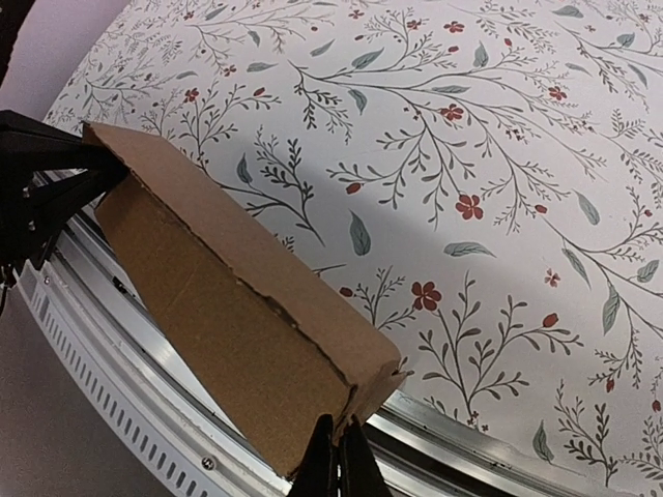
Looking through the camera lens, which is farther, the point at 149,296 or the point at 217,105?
the point at 217,105

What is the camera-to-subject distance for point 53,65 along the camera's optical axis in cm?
42.4

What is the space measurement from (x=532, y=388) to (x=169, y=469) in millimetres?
264

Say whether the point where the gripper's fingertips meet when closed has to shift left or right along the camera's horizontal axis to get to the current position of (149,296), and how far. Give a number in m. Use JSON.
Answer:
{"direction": "left", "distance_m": 0.090}

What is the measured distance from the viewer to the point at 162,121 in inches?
12.31

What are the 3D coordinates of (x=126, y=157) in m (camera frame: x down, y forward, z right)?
(-0.042, 0.146, -0.098)

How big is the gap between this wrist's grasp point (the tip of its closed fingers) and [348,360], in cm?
2.1

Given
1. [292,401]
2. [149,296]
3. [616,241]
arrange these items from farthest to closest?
[616,241]
[149,296]
[292,401]

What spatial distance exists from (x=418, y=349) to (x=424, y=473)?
0.264 ft

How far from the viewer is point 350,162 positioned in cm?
24.3

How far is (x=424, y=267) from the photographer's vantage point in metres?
0.21

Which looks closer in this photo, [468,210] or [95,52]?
[468,210]

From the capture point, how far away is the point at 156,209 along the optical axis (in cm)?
15.8

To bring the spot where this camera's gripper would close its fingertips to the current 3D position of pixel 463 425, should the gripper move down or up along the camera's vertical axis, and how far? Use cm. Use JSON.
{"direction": "down", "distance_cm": 5.3}

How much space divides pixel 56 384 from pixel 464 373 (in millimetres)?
380

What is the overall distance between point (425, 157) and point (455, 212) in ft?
0.14

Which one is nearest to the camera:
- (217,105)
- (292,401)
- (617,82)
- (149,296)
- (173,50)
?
(292,401)

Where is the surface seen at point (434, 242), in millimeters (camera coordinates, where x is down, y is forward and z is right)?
(-2, 213, 63)

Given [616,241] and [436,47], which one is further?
[436,47]

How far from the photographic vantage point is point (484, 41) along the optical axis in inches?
9.46

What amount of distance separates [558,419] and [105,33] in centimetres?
75.2

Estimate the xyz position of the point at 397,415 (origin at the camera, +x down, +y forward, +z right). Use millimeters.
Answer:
(102, 194, 39)

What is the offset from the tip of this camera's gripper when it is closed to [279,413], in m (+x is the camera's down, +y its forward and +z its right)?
(0.012, 0.032, -0.022)

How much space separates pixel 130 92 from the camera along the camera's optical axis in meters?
0.35

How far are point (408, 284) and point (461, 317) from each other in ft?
0.12

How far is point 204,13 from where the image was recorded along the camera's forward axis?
35.3cm

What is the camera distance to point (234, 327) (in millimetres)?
138
